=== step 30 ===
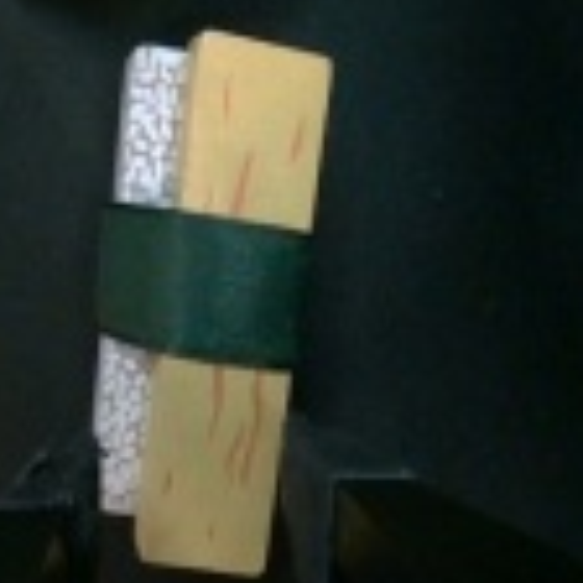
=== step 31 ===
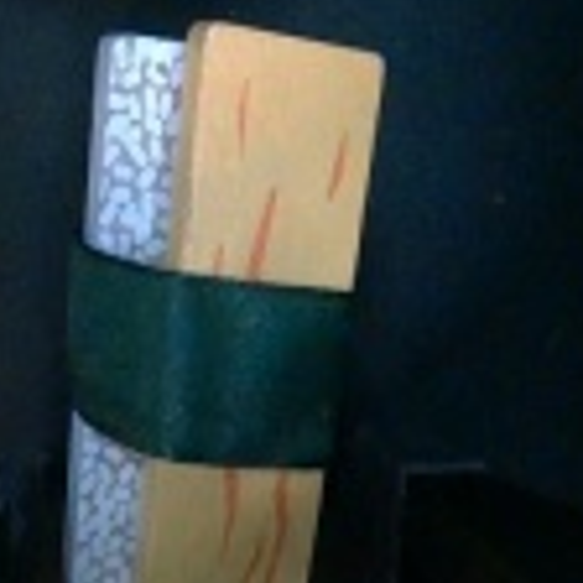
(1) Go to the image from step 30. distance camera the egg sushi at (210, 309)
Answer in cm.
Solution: 15.5
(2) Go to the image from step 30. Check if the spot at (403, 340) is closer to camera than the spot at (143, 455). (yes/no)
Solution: No
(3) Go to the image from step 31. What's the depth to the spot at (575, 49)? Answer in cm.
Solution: 15.4
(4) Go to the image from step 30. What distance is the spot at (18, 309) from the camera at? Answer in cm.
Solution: 18.3
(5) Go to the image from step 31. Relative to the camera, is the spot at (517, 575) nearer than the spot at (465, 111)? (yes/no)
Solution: Yes
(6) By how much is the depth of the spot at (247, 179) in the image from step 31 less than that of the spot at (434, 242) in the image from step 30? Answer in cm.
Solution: 7.9
